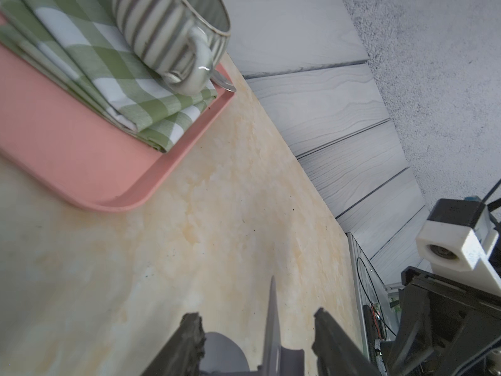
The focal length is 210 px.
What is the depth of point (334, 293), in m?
0.41
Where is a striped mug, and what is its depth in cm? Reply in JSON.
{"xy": [176, 33], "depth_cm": 16.7}
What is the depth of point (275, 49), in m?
0.42
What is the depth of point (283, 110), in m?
0.49
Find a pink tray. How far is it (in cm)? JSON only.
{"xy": [88, 161], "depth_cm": 13.9}
